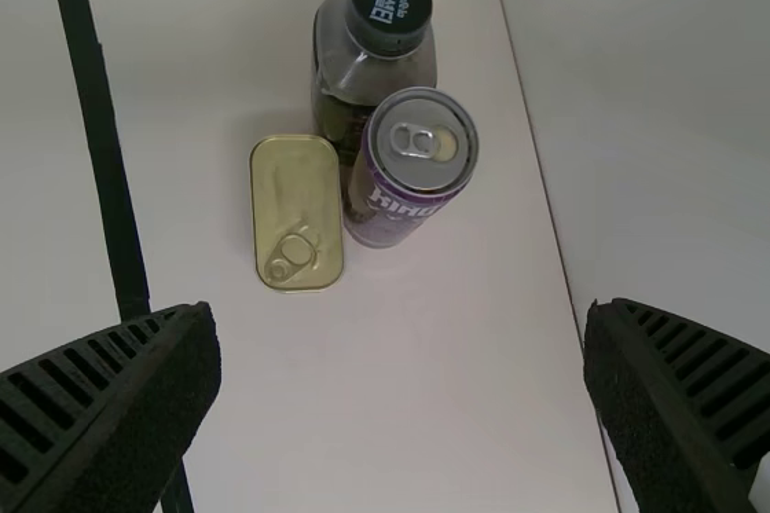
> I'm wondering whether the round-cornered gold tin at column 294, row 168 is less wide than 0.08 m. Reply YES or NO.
YES
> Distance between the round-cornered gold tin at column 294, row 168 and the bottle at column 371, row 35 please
about 0.122 m
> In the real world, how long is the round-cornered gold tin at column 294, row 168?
about 0.099 m
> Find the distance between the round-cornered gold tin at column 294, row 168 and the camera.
about 0.344 m
